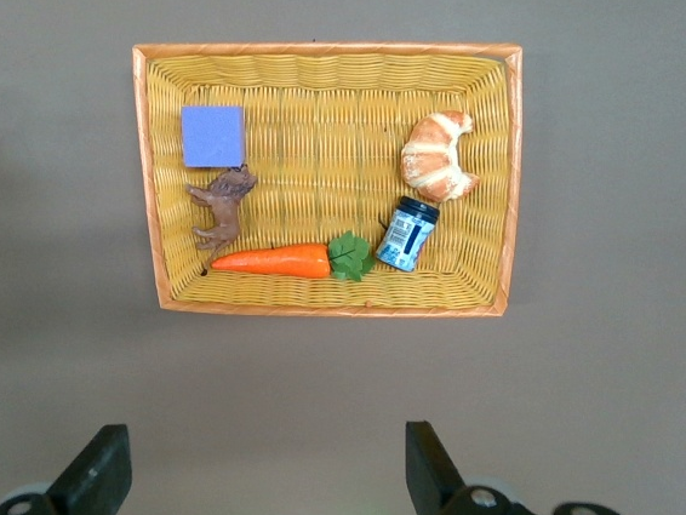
The purple cube sits on which side of the fingers, left or right? Tell me briefly. Answer: Pretty sure it's left.
The yellow basket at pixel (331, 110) is to the right of the end effector, true? Answer: yes
Tell me the gap between the fingertips and the carrot at pixel (304, 259). Tell me briefly. Answer: 15.1 in from the fingertips.
Straight-line distance, gripper fingertips to the croissant? Tell me briefly. Answer: Close to 15.7 in.
